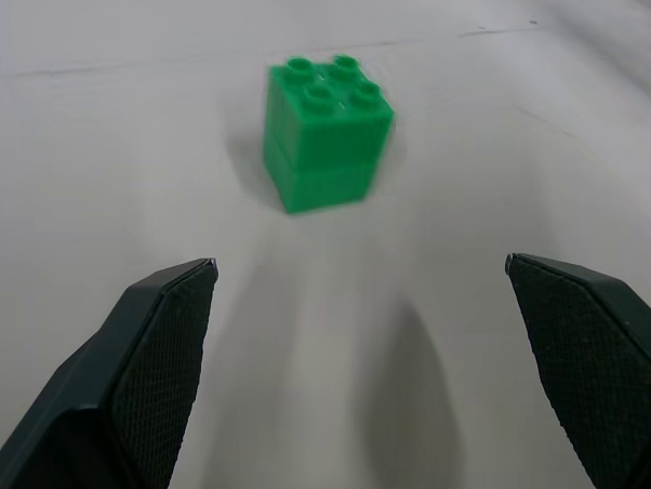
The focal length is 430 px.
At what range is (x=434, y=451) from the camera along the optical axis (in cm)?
10.6

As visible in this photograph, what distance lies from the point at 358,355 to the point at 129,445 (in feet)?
0.233

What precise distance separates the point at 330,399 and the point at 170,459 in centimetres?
4.9

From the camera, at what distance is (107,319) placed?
68 mm

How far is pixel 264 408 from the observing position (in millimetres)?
105

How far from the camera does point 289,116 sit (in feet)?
0.429

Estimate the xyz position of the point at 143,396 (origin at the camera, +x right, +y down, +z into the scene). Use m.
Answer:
(-0.027, 0.022, 0.062)

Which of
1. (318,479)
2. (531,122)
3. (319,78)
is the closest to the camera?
(318,479)

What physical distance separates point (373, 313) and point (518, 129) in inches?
5.48

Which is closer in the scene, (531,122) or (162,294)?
(162,294)

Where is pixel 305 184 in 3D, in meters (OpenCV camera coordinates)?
(-0.007, -0.020, 0.141)

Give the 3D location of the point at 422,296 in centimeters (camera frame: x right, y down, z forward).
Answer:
(3.1, 1.7, 13.4)

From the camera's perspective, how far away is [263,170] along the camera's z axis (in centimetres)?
16.0

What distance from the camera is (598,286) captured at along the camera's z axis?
0.239ft

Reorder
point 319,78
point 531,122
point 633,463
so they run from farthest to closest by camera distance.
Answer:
point 531,122
point 319,78
point 633,463

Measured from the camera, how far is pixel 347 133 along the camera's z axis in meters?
0.131

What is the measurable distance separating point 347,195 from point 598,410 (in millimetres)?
103

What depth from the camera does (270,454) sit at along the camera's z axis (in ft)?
0.323

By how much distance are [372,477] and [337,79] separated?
0.115 meters

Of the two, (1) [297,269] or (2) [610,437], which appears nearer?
(2) [610,437]

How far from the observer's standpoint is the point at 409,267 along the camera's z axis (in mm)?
142

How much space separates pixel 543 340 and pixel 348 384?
5.1 centimetres

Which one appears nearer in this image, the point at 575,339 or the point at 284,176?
the point at 575,339
